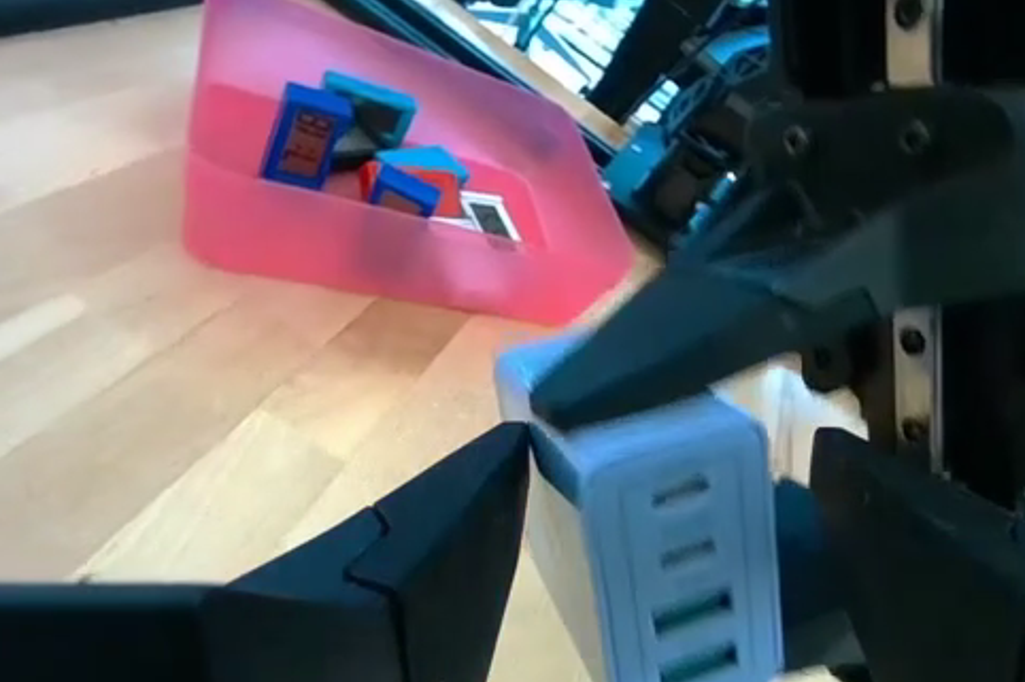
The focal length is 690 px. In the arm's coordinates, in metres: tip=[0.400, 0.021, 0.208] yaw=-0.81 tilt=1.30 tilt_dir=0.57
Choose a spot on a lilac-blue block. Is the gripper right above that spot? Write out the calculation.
Lilac-blue block: pixel (662, 519)
Going straight down, the gripper lands at: (667, 454)
Gap right in the image: about -0.006 m
Gap up in the image: about -0.018 m
Image right, in the arm's axes = (cos(yaw), sin(yaw)) = (cos(-0.81), sin(-0.81)) = (0.689, -0.724)
Image up, in the arm's axes = (-sin(yaw), cos(yaw)) = (0.724, 0.689)
Move = gap right * image right + gap up * image up = -0.006 * (0.689, -0.724) + (-0.018) * (0.724, 0.689) = (-0.017, -0.008) m
New position = tip + move = (0.400, 0.021) + (-0.017, -0.008) = (0.383, 0.013) m
Length of the move = sqrt((-0.017)^2 + (-0.008)^2) = 0.019 m
Lined up (within 0.02 m)? 0.019 < 0.02, so yes
